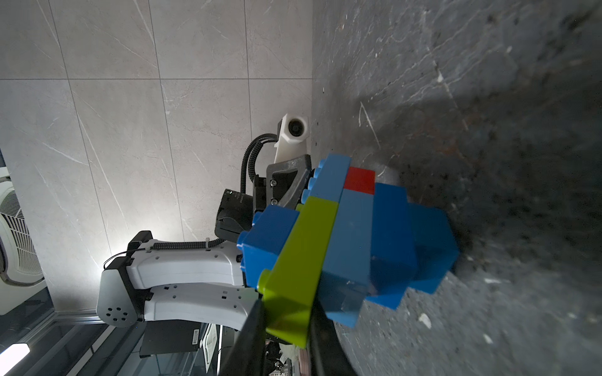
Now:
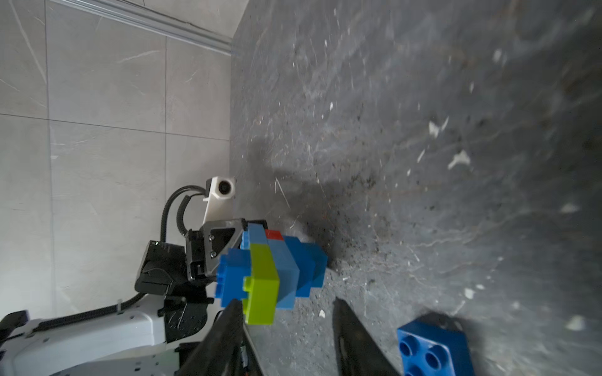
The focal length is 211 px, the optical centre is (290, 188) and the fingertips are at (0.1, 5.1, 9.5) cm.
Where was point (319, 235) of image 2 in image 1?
[432, 187]
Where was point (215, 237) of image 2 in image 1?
[277, 182]
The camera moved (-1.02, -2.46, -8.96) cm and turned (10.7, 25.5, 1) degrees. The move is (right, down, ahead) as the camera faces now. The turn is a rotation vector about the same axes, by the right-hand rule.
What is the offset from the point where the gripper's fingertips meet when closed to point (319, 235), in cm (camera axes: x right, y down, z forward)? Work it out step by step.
In image 1: (432, 187)
Lens distortion: small, but non-square pixels can throw off triangulation
Depth by eye ≈ 23.7 cm
Right of the camera ≈ 3.3 cm
Down from the camera ≈ 4.9 cm
From the fingertips = (right, down, depth) - fingertips = (3.3, 4.9, 23.7) - (0.1, 5.1, 9.5) = (3.2, -0.2, 14.2) cm
Between the fingers? no
